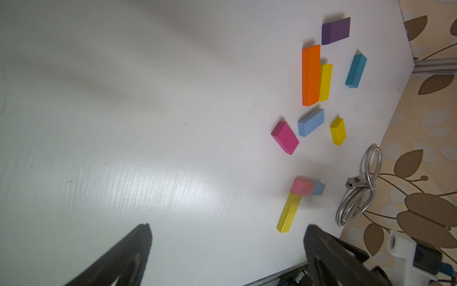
Question: What distance lies between the pink block at <283, 134> and the tips of the gripper? (Unit: cm)
Answer: 21.0

Question: In the camera on the hand, the orange block at <310, 53> is how much up or down from the gripper center line? (Unit: cm) Use signs: + is up.
Answer: 9.3

Question: Sideways move to line up with the blue block at <359, 61>, please. (Unit: cm) Positive means right.
Answer: 27.7

Question: Robot, how far are your fingertips from the short yellow block at <292, 201>? (Unit: cm)
Answer: 29.8

